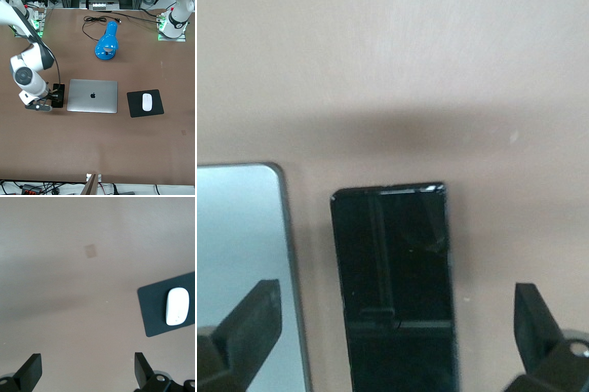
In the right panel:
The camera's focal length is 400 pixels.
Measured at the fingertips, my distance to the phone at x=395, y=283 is 9.4 centimeters.
